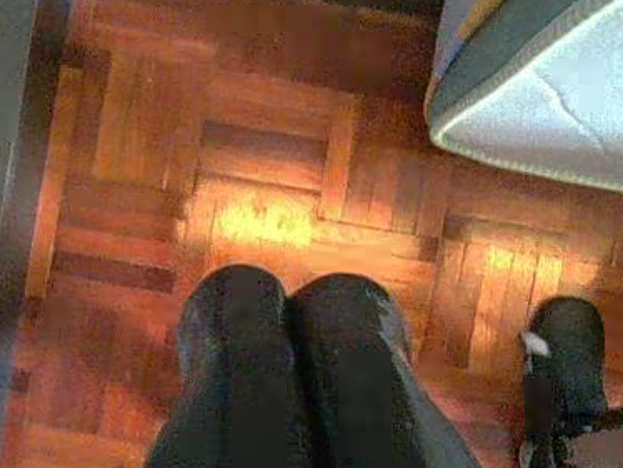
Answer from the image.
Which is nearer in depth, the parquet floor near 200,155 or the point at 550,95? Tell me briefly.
It's the point at 550,95.

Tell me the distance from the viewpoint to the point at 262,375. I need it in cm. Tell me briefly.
7 cm, roughly.

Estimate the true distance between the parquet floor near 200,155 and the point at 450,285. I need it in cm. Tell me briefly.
I get 27 cm.

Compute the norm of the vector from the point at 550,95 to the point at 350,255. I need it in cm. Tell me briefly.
It comes to 28 cm.

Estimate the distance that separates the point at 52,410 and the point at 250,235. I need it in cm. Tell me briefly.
26 cm or so.

